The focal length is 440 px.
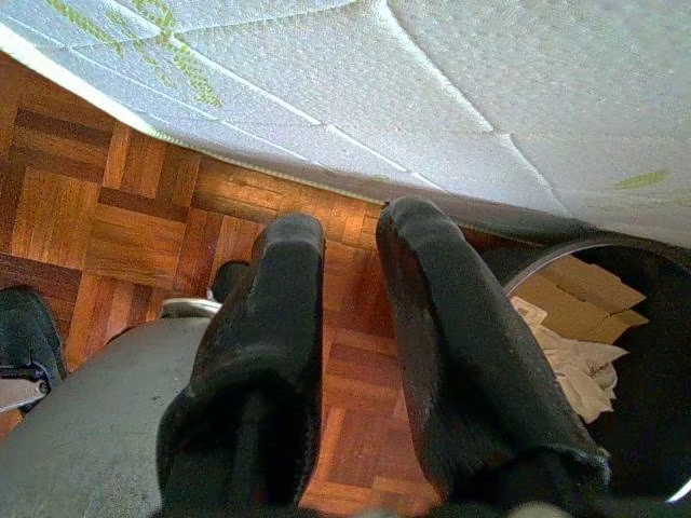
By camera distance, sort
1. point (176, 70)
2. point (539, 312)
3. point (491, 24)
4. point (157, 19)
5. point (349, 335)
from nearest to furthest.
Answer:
point (491, 24) → point (157, 19) → point (176, 70) → point (539, 312) → point (349, 335)

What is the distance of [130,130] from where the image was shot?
630 mm

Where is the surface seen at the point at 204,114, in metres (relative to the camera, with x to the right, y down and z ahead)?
(-0.123, -0.121, 0.379)

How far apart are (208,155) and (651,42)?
59.7cm

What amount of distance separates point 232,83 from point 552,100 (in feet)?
0.57

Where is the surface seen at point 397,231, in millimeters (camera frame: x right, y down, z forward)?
(10, -4, 83)

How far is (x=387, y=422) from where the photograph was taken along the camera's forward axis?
0.73m

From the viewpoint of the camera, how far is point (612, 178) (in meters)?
0.27

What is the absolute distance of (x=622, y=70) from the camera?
14.5cm

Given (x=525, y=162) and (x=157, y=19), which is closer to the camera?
(x=157, y=19)

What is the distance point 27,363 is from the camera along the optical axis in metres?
0.57

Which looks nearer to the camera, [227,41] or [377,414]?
[227,41]

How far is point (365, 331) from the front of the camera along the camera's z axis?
713 millimetres

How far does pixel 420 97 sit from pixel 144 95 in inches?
10.24

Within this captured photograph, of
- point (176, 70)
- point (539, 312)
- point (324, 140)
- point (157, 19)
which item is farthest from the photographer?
point (539, 312)

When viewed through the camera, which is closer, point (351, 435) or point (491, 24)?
point (491, 24)

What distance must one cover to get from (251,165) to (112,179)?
204mm

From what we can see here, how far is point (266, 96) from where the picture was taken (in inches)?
10.53

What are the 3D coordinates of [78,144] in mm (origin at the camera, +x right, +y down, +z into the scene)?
(-388, -160, 631)

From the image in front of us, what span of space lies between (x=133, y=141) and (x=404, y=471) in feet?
2.25

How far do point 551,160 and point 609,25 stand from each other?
14.3cm

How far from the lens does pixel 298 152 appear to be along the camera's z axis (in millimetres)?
448

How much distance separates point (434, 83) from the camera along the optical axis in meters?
0.19
